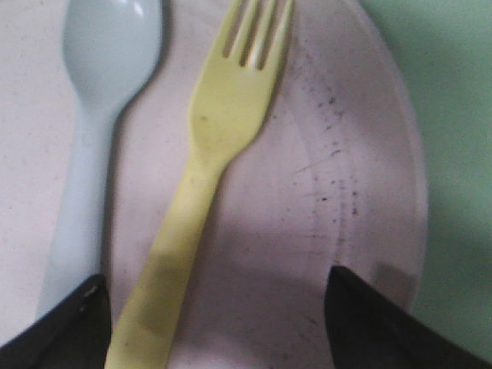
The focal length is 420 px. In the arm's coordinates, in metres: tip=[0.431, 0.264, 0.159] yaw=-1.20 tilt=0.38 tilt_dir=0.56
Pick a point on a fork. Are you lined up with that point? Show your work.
Fork: pixel (234, 91)
Going straight down, the gripper lands at: (232, 281)
Error right in the image: about 0.003 m
Error up in the image: about 0.065 m
Image right, in the arm's axes = (cos(yaw), sin(yaw)) = (cos(-1.20), sin(-1.20)) = (0.362, -0.932)
Image up, in the arm's axes = (-sin(yaw), cos(yaw)) = (0.932, 0.362)
Move = error right * image right + error up * image up = 0.003 * (0.362, -0.932) + 0.065 * (0.932, 0.362) = (0.062, 0.021) m
New position = tip + move = (0.431, 0.264) + (0.062, 0.021) = (0.493, 0.285) m
Length of the move = sqrt(0.062^2 + 0.021^2) = 0.065 m
Lined up (within 0.02 m)? 0.065 >= 0.02, so no
